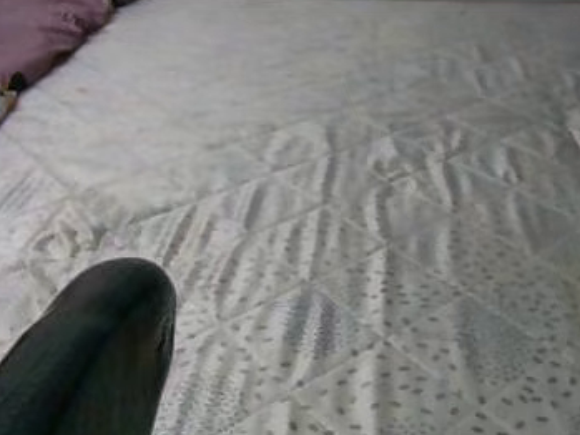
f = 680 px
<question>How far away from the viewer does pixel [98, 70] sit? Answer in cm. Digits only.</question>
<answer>109.2</answer>
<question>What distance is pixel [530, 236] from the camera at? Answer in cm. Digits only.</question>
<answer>68.0</answer>
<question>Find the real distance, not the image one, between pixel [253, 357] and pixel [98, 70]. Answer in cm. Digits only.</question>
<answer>69.2</answer>
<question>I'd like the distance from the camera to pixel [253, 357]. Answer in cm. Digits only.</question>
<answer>55.0</answer>
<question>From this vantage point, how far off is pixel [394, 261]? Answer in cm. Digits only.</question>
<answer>65.1</answer>
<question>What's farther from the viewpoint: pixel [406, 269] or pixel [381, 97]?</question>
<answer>pixel [381, 97]</answer>
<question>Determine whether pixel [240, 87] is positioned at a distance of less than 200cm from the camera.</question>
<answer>Yes</answer>
